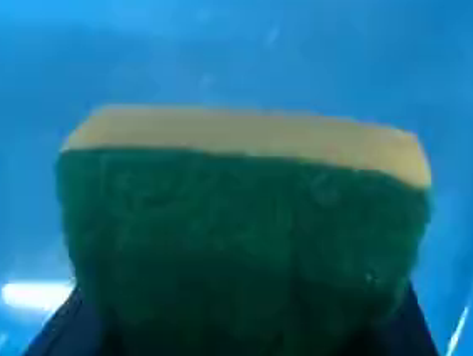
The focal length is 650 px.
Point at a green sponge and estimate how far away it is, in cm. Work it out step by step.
Pixel: (237, 240)
Opposite edges: (91, 299), (398, 299)
Apparent size = 398 - 91 = 307 px
Actual size ≈ 5.4 cm
Depth = focal length * actual size / apparent size = 650 * 5.4 / 307 = 11.4 cm
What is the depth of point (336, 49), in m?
0.21
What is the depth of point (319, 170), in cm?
10.3
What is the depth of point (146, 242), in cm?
10.9
